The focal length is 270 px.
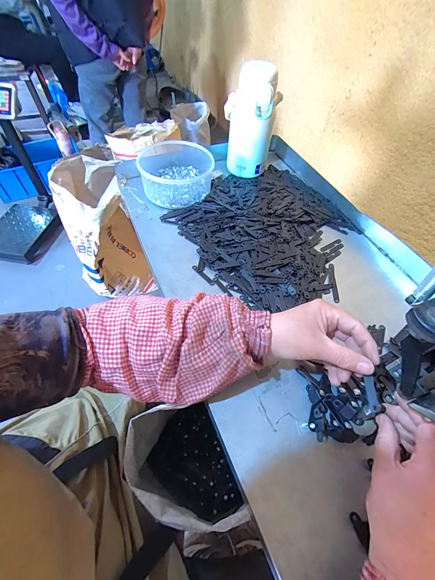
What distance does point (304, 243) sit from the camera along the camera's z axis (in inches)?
19.29

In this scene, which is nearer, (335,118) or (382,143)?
(382,143)

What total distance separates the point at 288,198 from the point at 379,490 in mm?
488

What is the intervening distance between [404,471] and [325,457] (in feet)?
0.312

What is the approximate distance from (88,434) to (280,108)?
197.6 centimetres

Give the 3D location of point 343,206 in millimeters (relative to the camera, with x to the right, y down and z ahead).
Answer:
(260, -172, 559)

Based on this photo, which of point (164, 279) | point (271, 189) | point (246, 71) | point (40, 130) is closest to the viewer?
point (164, 279)

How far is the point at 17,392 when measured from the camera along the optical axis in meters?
0.243

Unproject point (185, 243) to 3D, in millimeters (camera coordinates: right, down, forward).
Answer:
(-58, -84, 491)

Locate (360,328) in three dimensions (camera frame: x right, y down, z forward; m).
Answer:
(0.152, 0.041, 0.289)

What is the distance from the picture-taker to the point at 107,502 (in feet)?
1.268

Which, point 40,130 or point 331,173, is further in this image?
point 40,130

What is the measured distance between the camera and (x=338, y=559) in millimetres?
253

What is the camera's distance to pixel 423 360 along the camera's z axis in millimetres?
227

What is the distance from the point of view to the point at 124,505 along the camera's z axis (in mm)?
409

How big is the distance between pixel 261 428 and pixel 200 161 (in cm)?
54.1

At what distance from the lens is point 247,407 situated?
0.329 meters

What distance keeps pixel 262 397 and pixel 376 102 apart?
4.642 ft

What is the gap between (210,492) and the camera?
59.3 centimetres

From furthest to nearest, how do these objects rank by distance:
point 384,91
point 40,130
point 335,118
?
point 40,130, point 335,118, point 384,91

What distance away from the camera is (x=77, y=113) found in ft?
7.179

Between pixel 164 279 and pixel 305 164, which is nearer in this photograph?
pixel 164 279

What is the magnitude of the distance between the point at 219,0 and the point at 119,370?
2.831 metres
